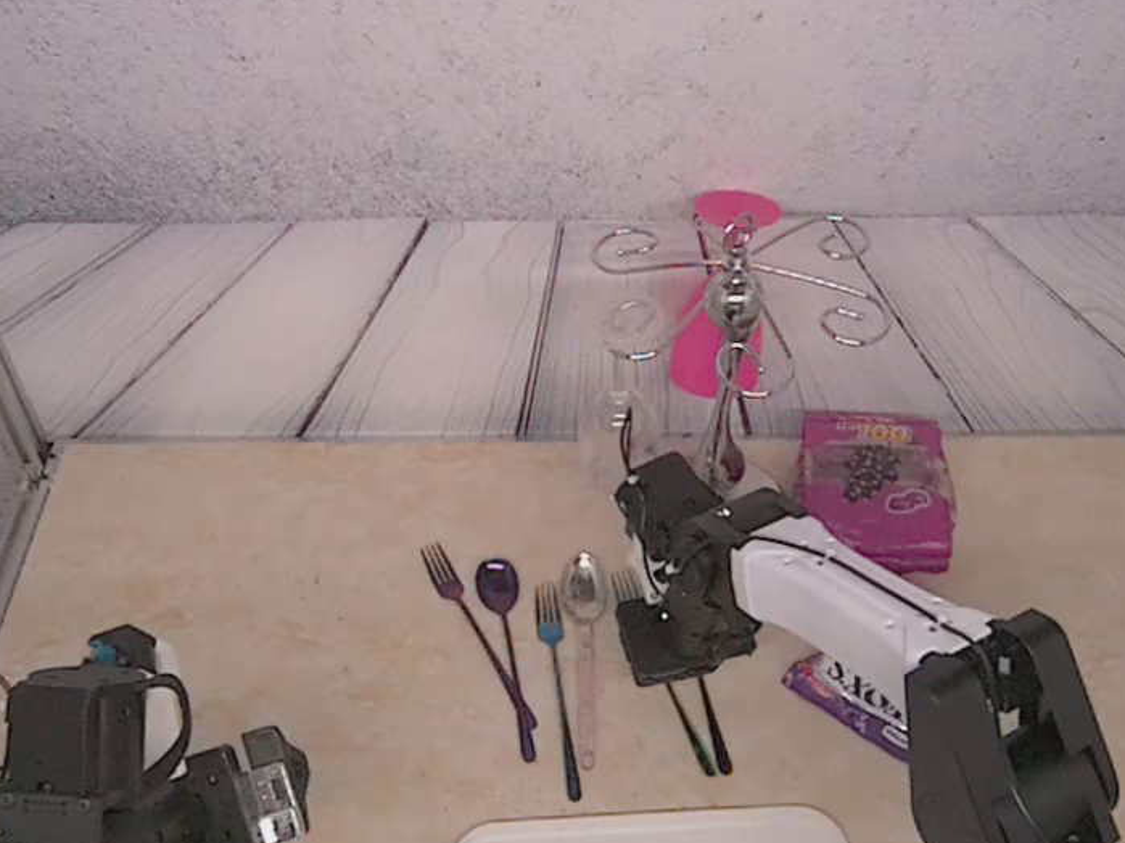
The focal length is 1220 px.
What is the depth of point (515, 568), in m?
1.125
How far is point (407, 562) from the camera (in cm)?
113.4
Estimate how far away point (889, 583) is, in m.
0.709
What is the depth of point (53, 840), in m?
0.568
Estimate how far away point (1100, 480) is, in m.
1.222
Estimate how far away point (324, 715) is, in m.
1.033
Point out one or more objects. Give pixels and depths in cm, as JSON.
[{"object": "silver spoon pink handle", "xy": [575, 588], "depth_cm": 109.4}, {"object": "purple fork", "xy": [438, 565], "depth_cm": 112.9}, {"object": "purple spoon dark handle", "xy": [498, 581], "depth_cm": 110.9}]
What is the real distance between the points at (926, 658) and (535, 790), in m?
0.425
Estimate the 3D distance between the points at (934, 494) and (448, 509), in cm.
45.7
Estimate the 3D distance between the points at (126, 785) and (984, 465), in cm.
92.6
